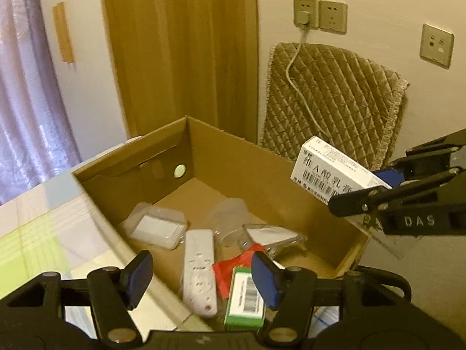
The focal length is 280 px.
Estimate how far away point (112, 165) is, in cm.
38.5
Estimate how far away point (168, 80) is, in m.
0.666
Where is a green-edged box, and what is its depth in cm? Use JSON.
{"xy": [243, 299], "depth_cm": 20.7}
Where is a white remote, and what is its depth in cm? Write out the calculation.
Location: (199, 271)
Edges: (182, 274), (214, 273)
Span in pixels = sqrt((214 - 182)^2 + (274 - 273)^2) = 32 px
Actual span ≈ 4.0 cm
Distance = focal length * actual span / span in pixels = 280 * 4.0 / 32 = 35.0 cm
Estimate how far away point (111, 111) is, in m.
0.689
